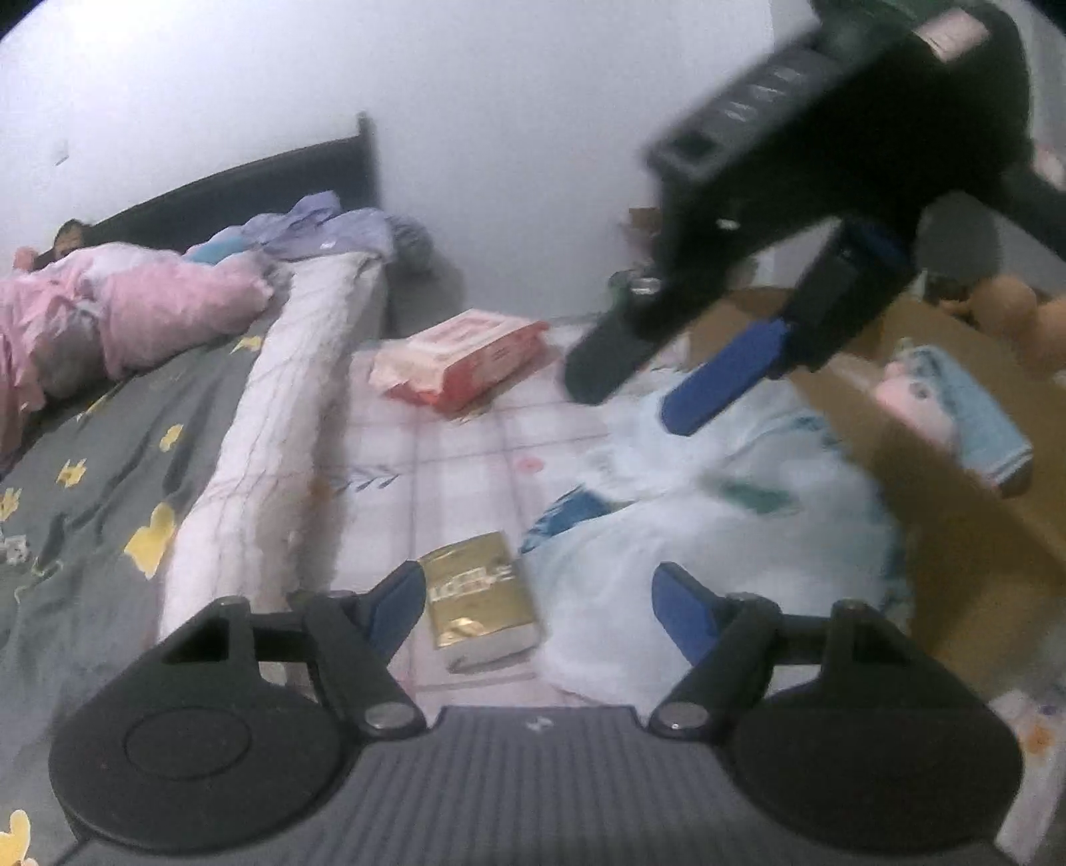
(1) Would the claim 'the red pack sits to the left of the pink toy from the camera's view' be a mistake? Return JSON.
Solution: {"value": "no"}
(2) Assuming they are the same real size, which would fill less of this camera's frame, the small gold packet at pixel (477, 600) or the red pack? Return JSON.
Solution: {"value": "the red pack"}
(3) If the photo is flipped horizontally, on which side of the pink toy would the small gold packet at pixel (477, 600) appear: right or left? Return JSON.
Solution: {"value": "right"}
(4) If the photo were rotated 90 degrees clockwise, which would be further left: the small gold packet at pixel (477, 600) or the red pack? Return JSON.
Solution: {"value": "the small gold packet"}
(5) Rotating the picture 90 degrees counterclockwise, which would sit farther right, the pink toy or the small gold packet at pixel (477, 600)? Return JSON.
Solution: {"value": "the small gold packet"}
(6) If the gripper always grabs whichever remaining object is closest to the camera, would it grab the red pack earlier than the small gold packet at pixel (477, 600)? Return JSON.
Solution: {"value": "no"}
